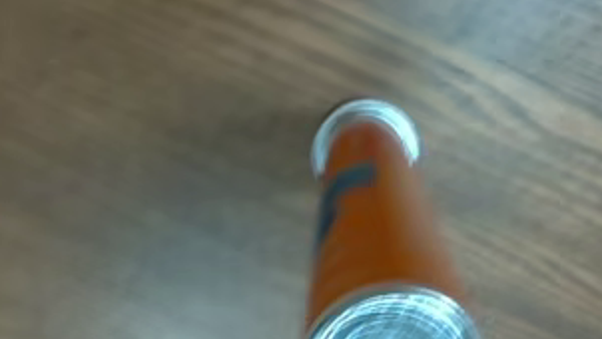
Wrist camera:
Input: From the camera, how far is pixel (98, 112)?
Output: Roughly 0.23 m from the viewpoint.
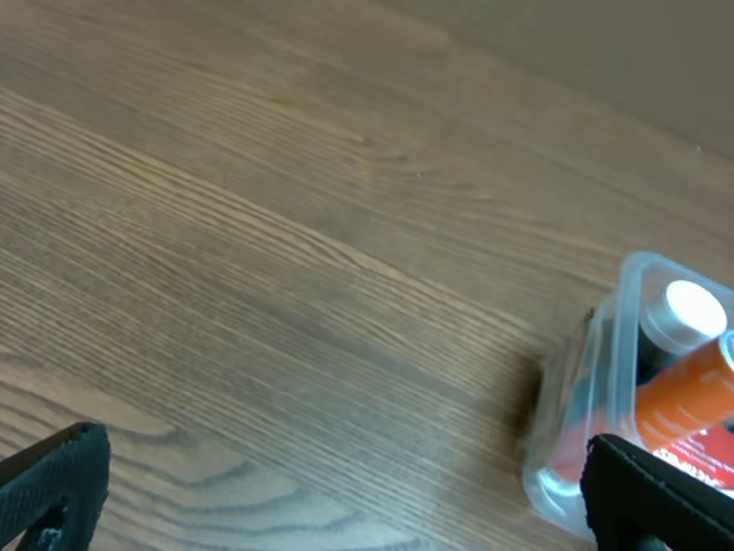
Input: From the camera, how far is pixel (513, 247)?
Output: Roughly 0.40 m from the viewpoint.
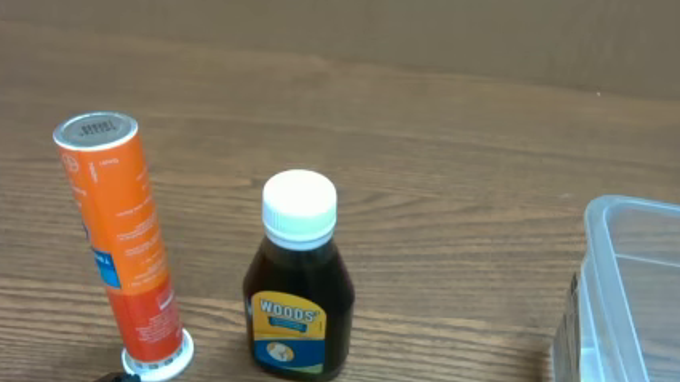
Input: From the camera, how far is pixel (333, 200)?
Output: Roughly 0.21 m from the viewpoint.
